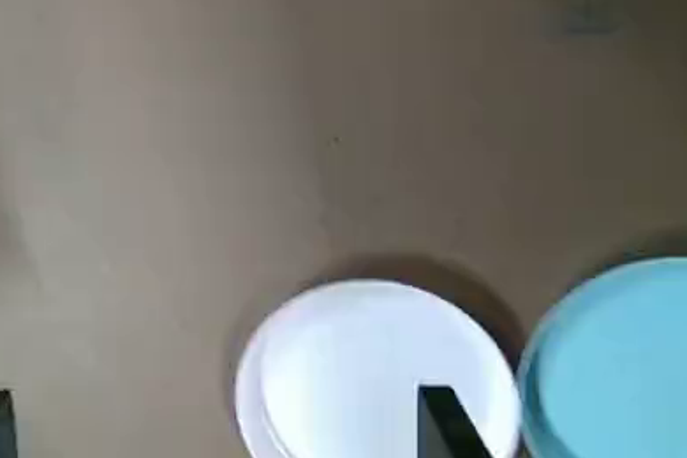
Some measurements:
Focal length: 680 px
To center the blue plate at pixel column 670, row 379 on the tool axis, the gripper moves 10.4 inches right and 4.6 inches down.
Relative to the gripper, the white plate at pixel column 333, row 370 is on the right.
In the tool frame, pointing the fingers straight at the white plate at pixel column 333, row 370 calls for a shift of 2.3 inches right and 5.1 inches down.
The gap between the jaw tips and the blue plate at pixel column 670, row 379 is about 15.2 inches.
